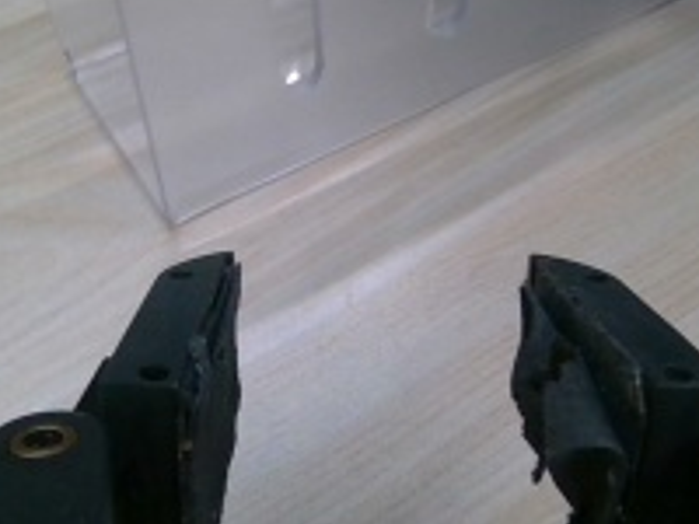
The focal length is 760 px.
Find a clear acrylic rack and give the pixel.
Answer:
(277, 54)

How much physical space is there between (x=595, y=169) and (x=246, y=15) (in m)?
0.10

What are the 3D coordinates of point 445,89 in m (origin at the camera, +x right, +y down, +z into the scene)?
(0.025, -0.045, 0.200)

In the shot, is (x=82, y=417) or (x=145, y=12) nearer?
(x=82, y=417)

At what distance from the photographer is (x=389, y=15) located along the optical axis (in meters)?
0.17

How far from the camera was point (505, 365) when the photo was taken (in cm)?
16.3

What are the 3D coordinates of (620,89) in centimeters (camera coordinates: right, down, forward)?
(7.4, -4.8, 21.3)

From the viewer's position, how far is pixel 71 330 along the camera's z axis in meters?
0.16

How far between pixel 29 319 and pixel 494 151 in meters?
0.12

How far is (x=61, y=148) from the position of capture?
7.58 inches

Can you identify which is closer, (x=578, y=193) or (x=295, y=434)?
(x=295, y=434)

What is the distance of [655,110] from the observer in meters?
0.21

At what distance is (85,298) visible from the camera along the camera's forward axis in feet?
0.55

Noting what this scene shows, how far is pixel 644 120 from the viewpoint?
0.676 ft

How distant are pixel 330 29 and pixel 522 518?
0.10 meters

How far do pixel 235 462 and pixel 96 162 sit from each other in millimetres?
88

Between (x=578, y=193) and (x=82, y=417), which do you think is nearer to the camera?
(x=82, y=417)

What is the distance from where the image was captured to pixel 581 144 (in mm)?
200
